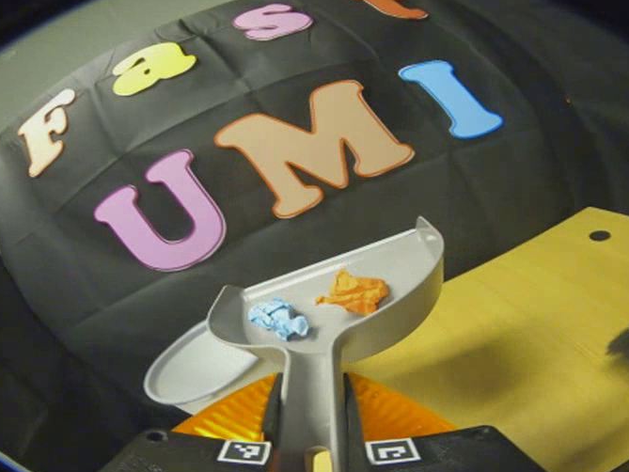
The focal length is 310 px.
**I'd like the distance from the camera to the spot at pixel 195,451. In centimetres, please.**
about 5.7 centimetres

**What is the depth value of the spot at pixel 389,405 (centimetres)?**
about 9.4 centimetres

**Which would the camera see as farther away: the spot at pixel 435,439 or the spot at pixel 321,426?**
the spot at pixel 321,426

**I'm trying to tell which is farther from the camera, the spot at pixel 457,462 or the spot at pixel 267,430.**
the spot at pixel 267,430

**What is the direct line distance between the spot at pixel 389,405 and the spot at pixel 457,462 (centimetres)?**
about 4.6 centimetres

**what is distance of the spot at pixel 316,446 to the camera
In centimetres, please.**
about 8.4 centimetres

